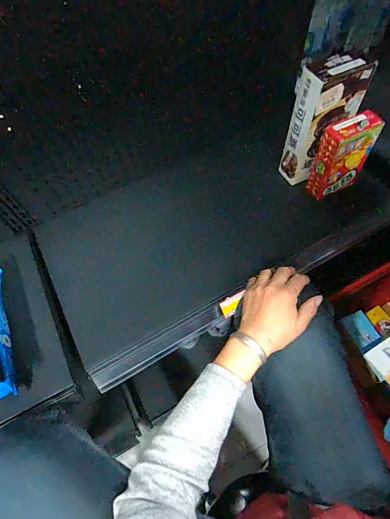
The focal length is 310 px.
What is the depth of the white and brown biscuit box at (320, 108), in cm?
58.0
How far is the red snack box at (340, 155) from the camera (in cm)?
59.2
